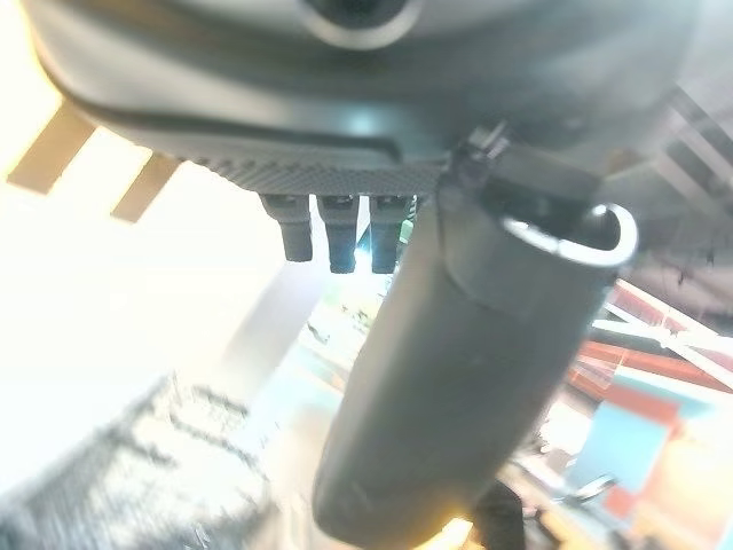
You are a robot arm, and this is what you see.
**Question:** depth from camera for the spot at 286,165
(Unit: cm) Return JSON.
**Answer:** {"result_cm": 7.0}

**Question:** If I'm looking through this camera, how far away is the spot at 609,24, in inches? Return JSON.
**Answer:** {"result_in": 1.5}

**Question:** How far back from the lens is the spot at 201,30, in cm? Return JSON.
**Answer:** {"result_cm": 4.1}

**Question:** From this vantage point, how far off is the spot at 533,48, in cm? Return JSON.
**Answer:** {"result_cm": 4.1}

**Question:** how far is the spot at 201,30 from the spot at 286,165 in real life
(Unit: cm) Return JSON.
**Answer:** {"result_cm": 2.9}

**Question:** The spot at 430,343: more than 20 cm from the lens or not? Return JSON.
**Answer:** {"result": false}

